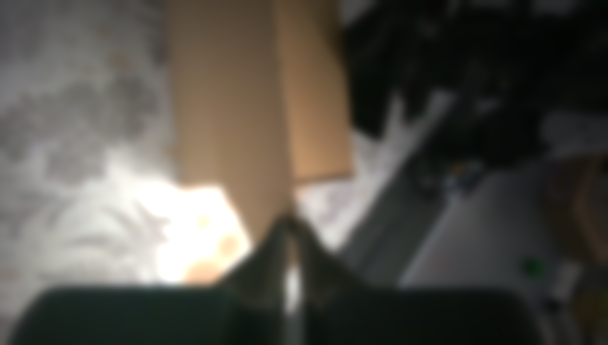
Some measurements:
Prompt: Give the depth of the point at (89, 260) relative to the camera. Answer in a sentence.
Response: The point at (89, 260) sits about 0.300 metres away.

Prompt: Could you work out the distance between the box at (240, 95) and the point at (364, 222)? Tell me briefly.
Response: About 0.346 metres, straight-line.

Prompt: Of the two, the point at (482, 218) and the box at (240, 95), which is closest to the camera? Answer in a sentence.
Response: I'd say the box at (240, 95).

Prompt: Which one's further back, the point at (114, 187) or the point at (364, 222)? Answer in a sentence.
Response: The point at (364, 222) is further.

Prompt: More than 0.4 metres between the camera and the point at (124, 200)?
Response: no

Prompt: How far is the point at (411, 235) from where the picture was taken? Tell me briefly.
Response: Roughly 0.509 metres.

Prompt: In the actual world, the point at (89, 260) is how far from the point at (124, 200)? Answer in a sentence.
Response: It comes to 0.061 metres.

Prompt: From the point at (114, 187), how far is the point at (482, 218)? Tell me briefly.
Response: Best guess: 0.583 metres.

